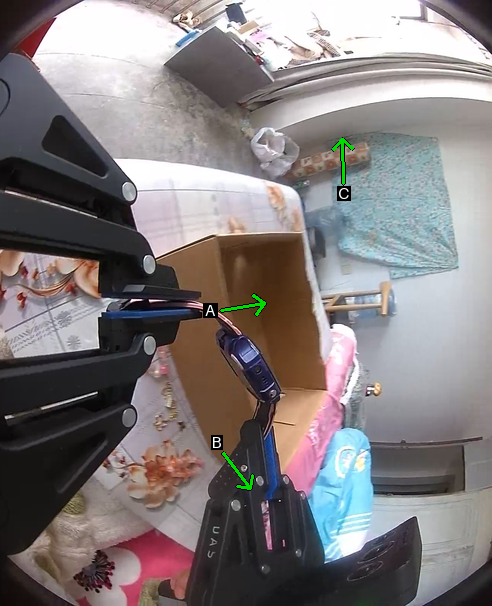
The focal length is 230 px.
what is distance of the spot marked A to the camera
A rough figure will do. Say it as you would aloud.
Four hundred twenty-two millimetres
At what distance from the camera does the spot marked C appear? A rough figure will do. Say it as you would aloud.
One thousand five hundred seventy-nine millimetres
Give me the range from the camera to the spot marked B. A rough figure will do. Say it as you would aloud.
One hundred one millimetres
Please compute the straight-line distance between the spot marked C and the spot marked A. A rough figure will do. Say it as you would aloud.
Two thousand fifty millimetres
